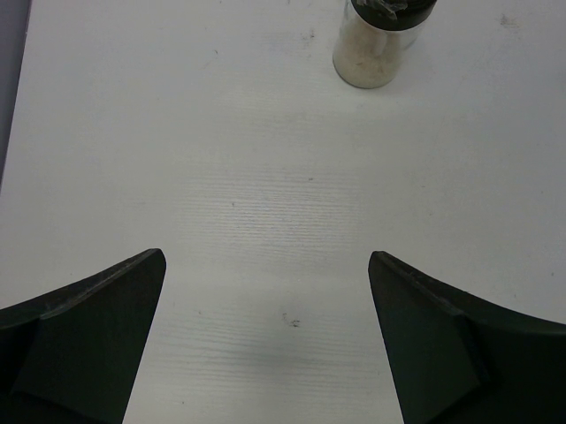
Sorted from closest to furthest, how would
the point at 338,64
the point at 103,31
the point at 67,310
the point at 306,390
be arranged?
the point at 67,310, the point at 306,390, the point at 338,64, the point at 103,31

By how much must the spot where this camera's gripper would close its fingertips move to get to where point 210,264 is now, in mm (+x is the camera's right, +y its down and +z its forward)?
(-54, 25, 157)

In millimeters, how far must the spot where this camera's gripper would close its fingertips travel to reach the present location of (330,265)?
165

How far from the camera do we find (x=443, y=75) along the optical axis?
12.89 inches

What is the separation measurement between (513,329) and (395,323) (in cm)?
5.7

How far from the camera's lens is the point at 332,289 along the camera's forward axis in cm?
30.2

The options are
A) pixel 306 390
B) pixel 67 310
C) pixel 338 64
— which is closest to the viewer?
pixel 67 310

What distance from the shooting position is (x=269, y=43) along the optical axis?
0.34 metres

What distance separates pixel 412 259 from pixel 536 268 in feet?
0.36

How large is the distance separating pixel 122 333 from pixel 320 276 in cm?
21.3

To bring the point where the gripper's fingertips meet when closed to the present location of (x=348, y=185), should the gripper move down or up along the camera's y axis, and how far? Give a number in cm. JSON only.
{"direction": "up", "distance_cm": 4.7}

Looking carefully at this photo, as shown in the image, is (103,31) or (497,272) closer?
(497,272)

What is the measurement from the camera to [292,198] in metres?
0.31

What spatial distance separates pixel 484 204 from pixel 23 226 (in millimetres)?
422

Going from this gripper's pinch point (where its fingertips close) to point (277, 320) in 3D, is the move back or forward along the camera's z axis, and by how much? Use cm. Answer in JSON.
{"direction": "forward", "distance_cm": 14.9}

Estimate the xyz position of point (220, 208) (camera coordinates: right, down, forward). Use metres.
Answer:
(-0.052, -0.009, 0.314)

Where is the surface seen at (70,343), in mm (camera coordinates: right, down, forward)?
(-50, 30, 81)

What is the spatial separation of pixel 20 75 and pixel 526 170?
49.1cm

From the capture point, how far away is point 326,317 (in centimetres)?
29.8

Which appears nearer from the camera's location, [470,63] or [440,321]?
[440,321]

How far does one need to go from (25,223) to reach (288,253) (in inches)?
9.63

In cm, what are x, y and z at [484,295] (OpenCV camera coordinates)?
(17.9, 6.8, 29.8)

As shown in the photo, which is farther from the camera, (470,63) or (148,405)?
(470,63)

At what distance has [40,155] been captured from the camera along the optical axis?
32.4 cm

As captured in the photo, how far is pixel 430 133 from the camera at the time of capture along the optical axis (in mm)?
320

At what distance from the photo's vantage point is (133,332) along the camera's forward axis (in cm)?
11.7

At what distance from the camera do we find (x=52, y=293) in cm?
9.3
